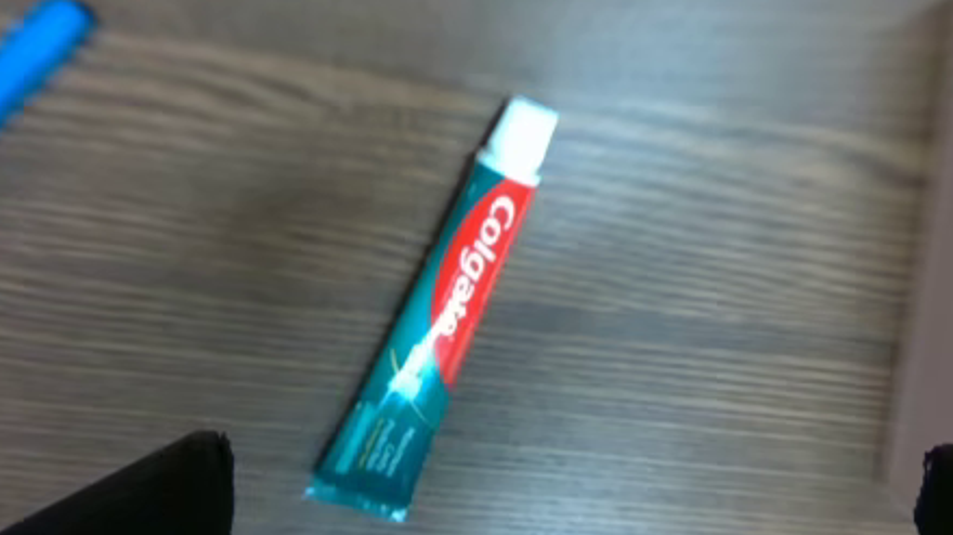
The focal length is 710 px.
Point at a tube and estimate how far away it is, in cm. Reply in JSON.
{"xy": [369, 468], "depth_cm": 22.6}
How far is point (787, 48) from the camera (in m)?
0.24
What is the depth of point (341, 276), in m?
0.23
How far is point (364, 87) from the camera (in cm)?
22.3
